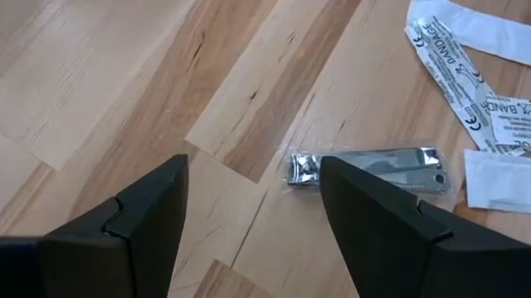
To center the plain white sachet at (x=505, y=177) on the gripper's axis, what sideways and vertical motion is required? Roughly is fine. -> 5 inches to the right, then 1 inch down
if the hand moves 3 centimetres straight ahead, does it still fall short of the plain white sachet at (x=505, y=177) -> yes
